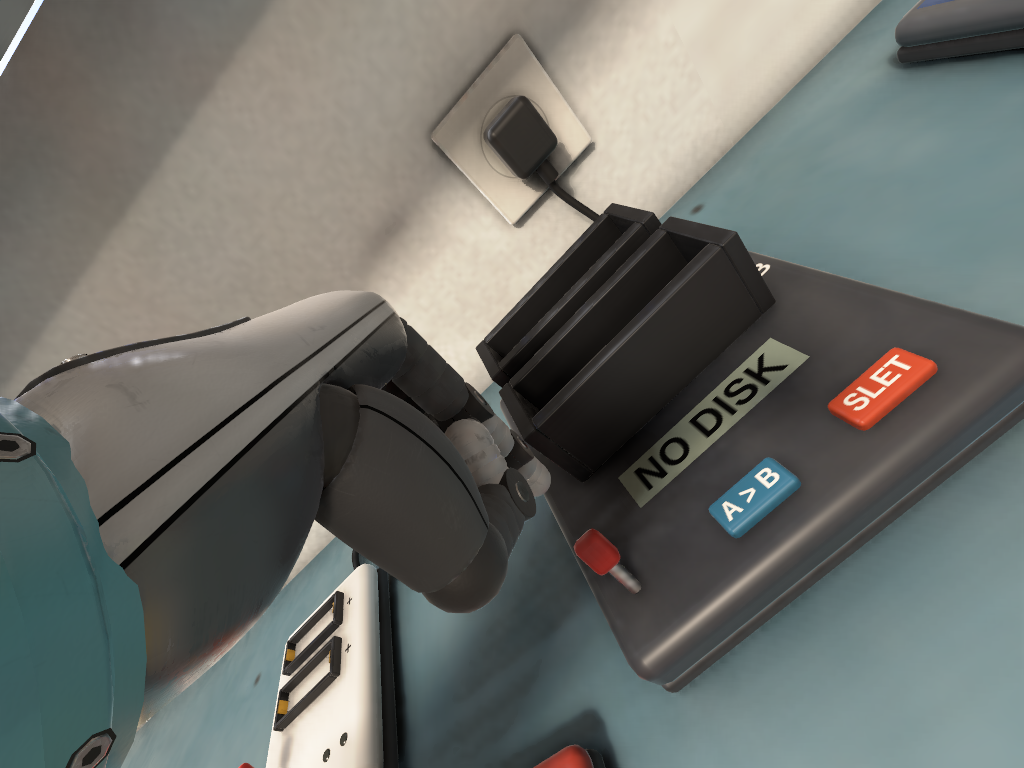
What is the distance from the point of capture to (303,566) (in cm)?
46.7

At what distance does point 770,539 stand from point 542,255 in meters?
0.274

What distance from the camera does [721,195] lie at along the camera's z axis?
12.81 inches

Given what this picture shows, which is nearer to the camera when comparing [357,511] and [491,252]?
[357,511]

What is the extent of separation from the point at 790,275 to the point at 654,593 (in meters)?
0.152

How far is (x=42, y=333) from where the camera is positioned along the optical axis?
0.989 feet

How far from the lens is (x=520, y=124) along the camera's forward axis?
0.916 feet

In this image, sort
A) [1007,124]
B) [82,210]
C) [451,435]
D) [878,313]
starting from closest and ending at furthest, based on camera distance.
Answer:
[451,435]
[878,313]
[1007,124]
[82,210]

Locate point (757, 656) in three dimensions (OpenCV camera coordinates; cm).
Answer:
(9.0, 10.0, 15.9)

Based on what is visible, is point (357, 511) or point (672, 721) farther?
point (672, 721)

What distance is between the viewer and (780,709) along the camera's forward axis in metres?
0.147

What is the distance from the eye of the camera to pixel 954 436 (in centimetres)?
13.3

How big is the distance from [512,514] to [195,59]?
317mm

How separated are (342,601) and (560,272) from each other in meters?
0.275

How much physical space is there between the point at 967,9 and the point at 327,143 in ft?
1.189

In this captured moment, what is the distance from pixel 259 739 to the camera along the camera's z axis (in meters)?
0.345

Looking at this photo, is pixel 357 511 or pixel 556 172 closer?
pixel 357 511

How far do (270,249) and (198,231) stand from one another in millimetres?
43

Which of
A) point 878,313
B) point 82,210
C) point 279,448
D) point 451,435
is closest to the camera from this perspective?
point 279,448

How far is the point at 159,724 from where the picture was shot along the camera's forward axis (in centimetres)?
49.6

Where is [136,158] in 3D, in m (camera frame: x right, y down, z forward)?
(-0.231, -0.138, 0.268)

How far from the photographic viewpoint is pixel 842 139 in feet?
0.894

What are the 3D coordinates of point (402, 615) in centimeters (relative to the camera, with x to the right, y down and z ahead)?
(-7.8, 16.4, 30.9)
